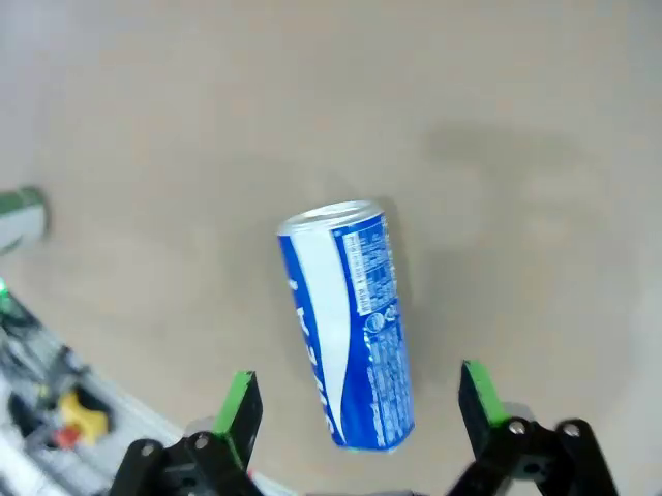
(1) which of the surface at column 423, row 479 and the surface at column 222, row 155 does the camera see from farther away
Return JSON.
Solution: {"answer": "surface at column 423, row 479"}
(2) is the surface at column 538, row 73 further away than 0.07 metres from cam
Return JSON.
Solution: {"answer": true}
(3) From where the camera stands, is the surface at column 541, row 118 or the surface at column 194, row 257 closer? Return JSON.
Solution: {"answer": "surface at column 541, row 118"}
